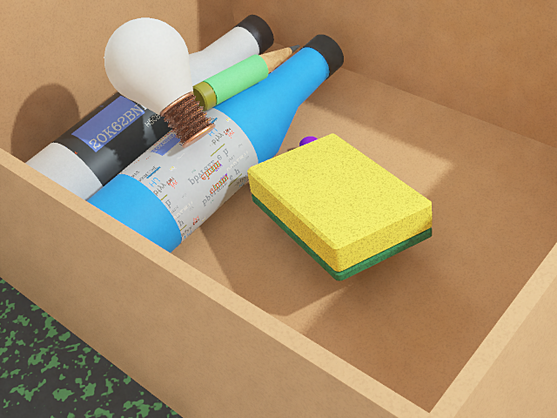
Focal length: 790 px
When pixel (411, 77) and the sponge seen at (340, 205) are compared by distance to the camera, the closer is the sponge seen at (340, 205).
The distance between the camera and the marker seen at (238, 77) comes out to 520 millimetres.
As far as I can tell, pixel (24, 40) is 534 millimetres from the camera.
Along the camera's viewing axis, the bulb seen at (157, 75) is 473 millimetres out.
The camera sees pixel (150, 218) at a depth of 482 millimetres.
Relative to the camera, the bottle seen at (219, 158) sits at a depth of 510 millimetres.
